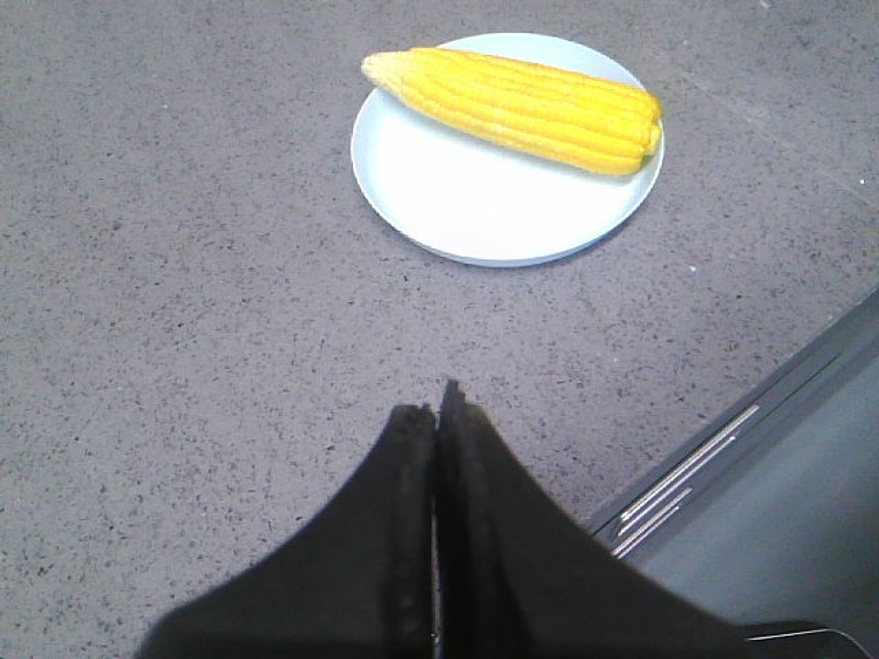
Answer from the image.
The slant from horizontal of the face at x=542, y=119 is 53 degrees.
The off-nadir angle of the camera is 30 degrees.
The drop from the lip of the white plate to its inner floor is 1.6 cm.
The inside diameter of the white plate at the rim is 17.6 cm.
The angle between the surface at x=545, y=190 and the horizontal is 1 degree.
